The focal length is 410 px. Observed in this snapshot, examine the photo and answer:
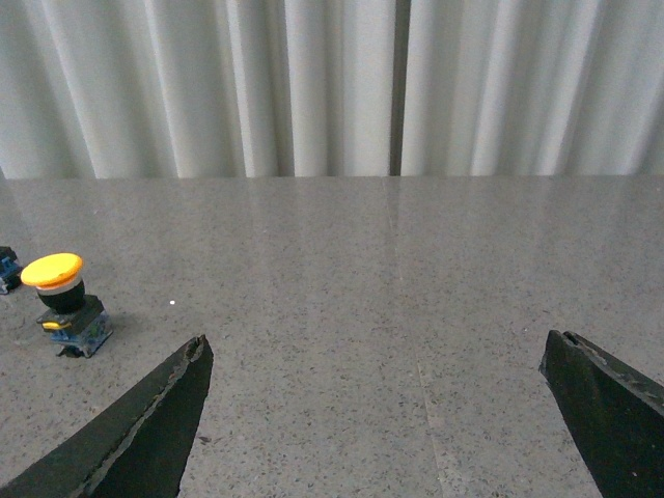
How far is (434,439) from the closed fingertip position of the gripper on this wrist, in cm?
19.6

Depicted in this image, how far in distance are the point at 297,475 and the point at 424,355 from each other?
0.446 feet

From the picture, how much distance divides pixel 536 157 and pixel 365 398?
579 mm

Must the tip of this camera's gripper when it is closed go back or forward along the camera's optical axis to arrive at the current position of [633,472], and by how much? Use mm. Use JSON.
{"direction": "back", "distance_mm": 25}

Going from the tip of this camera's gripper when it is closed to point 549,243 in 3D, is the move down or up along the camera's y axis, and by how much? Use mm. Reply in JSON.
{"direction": "up", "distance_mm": 35}

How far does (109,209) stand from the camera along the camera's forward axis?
583 millimetres

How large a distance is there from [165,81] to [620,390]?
0.69m

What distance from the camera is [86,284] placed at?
416 mm

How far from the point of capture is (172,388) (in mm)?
79

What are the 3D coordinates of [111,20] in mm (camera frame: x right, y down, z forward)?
(-331, -351, 613)

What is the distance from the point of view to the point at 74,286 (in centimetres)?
30.4

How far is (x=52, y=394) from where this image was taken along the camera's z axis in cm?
29.6

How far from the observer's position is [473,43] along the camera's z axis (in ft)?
1.99

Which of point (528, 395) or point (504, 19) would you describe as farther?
point (504, 19)

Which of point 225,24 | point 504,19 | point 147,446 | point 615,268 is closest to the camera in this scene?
point 147,446

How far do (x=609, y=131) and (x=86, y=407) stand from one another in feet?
2.60

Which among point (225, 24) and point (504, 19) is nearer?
point (504, 19)

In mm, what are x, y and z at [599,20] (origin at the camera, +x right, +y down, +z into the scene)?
(376, -329, 576)

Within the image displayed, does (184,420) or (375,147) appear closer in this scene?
(184,420)

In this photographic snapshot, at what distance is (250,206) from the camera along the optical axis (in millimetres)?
585

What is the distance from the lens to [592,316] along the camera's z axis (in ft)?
1.20

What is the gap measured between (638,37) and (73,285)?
777 mm

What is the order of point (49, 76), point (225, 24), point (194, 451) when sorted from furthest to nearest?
point (49, 76) > point (225, 24) > point (194, 451)

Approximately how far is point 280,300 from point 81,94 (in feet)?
1.66

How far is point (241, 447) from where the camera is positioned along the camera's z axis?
0.848ft

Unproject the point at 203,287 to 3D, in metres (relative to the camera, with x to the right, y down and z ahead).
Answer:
(-0.128, 0.034, 0.410)

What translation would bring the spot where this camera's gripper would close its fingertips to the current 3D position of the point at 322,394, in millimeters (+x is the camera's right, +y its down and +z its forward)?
(-15, 78, 193)
